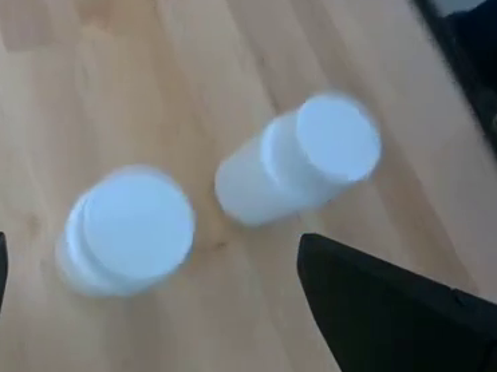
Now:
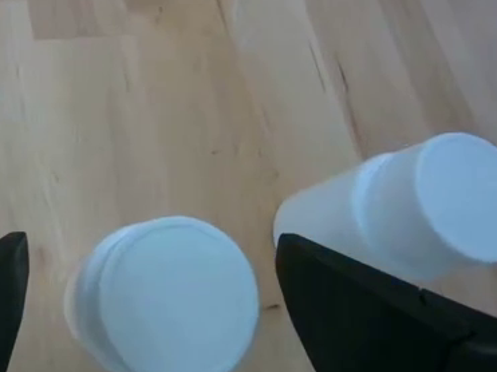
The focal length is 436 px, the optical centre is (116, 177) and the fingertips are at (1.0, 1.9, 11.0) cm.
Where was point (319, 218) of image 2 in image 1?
[244, 171]
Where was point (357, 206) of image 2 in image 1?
[266, 158]
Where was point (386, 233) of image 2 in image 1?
[287, 175]
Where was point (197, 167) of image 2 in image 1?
[149, 142]
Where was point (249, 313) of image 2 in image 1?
[187, 238]
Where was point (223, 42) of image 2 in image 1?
[161, 41]
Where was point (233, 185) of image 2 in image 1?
[179, 153]
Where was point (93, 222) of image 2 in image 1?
[70, 193]
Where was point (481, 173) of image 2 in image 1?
[341, 121]
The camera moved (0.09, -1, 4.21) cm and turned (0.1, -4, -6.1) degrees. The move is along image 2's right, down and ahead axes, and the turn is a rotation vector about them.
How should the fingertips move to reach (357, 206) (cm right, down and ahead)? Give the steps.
In image 1: (266, 158)
Lens distortion: small
Without the rotation = (266, 158) rotated by (-0.1, 4, 6.1) degrees = (302, 176)
Shift in x = 302 - 357 = -55 px
Pixels from centre = 302 - 116 = 186 px
Depth = (focal length * move right - pixels from centre * move ahead) / shift = (436 * 0.09 - 186 * 4.21) / (-55) = (39.24 - 783.06) / (-55) = -743.82 / (-55) = 13.5 cm
Right of the camera = (x - centre x) * depth / focal length = (357 - 116) * 13.5 / 436 = 7.5 cm
Down from the camera = (y - centre y) * depth / focal length = (206 - 177) * 13.5 / 436 = 0.9 cm
From the fingertips = (right, down, depth) - fingertips = (7.5, 0.9, 13.5) - (1.0, 1.9, 11.0) = (6.5, -1.0, 2.5) cm
Would the fingertips close on that exact spot? no
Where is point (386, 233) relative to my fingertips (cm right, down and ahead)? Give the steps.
In image 1: (287, 175)
Lens distortion: small
Without the rotation = (287, 175) rotated by (-0.1, 4, 6.1) degrees = (322, 196)
Shift in x = 322 - 386 = -64 px
Pixels from centre = 322 - 116 = 206 px
Depth = (focal length * move right - pixels from centre * move ahead) / shift = (436 * 0.09 - 206 * 4.21) / (-64) = (39.24 - 867.26) / (-64) = -828.02 / (-64) = 12.9 cm
Right of the camera = (x - centre x) * depth / focal length = (386 - 116) * 12.9 / 436 = 8.0 cm
Down from the camera = (y - centre y) * depth / focal length = (233 - 177) * 12.9 / 436 = 1.7 cm
From the fingertips = (right, down, depth) - fingertips = (8.0, 1.7, 12.9) - (1.0, 1.9, 11.0) = (7.0, -0.2, 1.9) cm
Would the fingertips close on that exact spot? no
